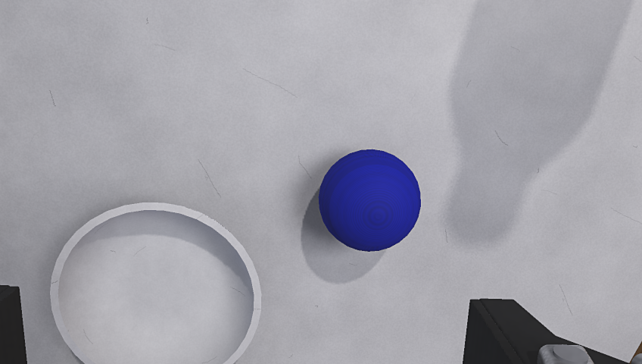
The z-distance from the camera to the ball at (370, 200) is 0.182 m.
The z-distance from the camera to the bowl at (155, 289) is 0.222 m.
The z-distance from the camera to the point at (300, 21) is 0.203 m.
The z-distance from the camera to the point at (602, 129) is 0.223 m.
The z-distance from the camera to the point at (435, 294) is 0.237 m.
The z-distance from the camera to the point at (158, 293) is 0.223 m.
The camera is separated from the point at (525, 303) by 0.241 m.
